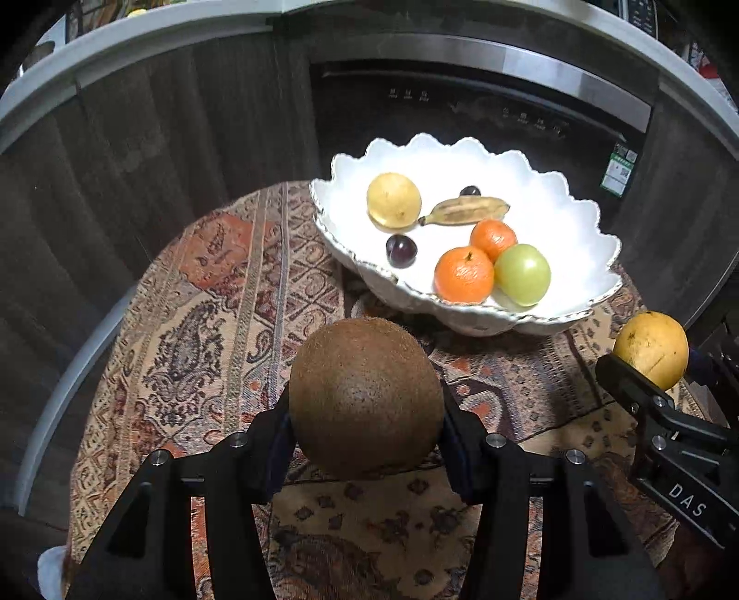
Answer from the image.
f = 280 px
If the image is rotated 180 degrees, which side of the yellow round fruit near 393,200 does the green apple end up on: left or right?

Left.

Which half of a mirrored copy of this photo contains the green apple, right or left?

Left.

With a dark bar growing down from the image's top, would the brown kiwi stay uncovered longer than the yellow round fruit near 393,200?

Yes.

